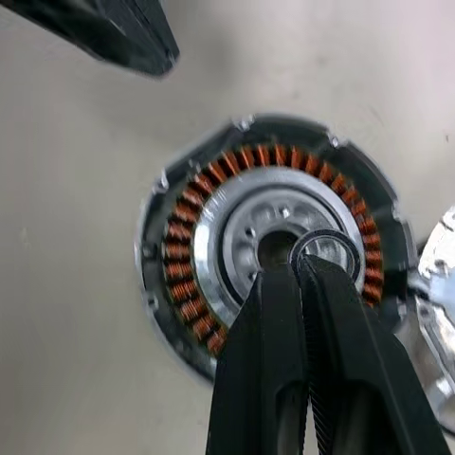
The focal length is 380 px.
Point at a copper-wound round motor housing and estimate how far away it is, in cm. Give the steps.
Pixel: (270, 179)
Edge pixels: (139, 273), (396, 200)
Size in pixels = sqrt((396 - 139)**2 + (273 - 200)**2) = 267 px
True size ~ 8.9 cm
Distance from the camera = focal length * true size / size in pixels = 380 * 8.9 / 267 = 12.7 cm
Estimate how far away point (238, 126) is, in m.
0.12
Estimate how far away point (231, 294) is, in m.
0.12
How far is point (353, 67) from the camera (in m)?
0.18
